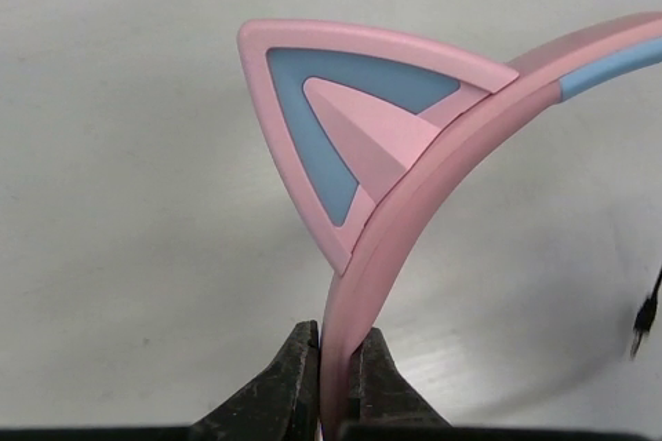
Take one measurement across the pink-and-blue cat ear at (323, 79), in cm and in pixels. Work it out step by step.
Physical span: about 4.0 cm
Edges: (257, 21), (415, 161)
Apparent span = sqrt((415 - 257)^2 + (161 - 21)^2) = 211 px
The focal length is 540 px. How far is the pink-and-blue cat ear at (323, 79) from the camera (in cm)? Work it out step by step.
Depth = focal length * physical span / apparent span = 540 * 4.0 / 211 = 10.2 cm
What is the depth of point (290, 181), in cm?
11.3
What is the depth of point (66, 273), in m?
0.250
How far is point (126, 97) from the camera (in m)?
0.249
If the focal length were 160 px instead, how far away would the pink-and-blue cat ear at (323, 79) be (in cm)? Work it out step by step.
Depth = focal length * physical span / apparent span = 160 * 4.0 / 211 = 3.0 cm
